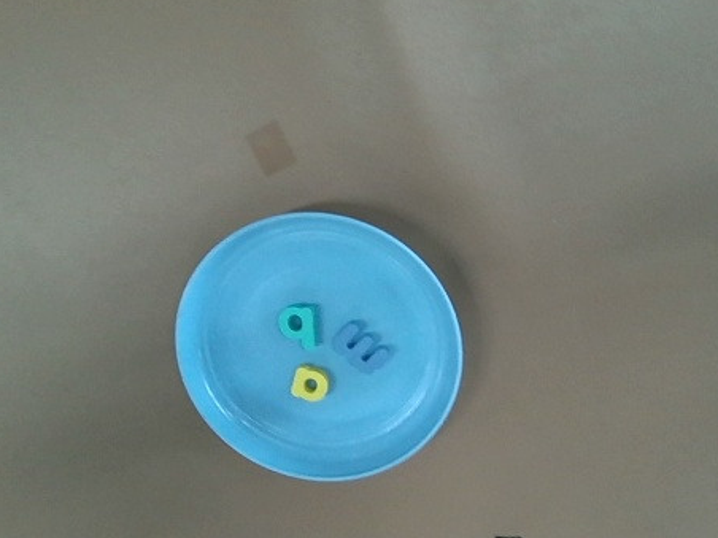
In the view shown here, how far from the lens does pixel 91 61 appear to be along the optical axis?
0.41 m

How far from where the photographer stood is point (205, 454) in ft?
1.56

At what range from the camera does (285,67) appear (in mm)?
394

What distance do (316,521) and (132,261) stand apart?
0.815 feet

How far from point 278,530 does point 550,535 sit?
8.49 inches

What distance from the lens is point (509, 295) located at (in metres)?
0.42

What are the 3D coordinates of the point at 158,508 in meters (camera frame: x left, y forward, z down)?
(0.167, 0.494, 0.199)

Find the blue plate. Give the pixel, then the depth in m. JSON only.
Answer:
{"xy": [239, 408], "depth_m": 0.448}

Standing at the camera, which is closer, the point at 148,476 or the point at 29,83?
the point at 29,83

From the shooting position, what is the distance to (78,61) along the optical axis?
40.7 centimetres

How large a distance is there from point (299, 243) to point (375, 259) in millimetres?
52

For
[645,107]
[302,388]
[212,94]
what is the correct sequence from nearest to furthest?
[645,107], [212,94], [302,388]

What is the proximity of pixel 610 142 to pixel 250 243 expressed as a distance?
23.6 centimetres

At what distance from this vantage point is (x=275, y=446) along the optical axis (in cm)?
44.9

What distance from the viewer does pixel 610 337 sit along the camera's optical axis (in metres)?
0.42

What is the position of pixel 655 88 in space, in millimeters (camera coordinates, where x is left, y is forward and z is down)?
(-176, 375, -107)

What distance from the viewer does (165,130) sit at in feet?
1.35

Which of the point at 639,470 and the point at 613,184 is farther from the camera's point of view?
the point at 639,470
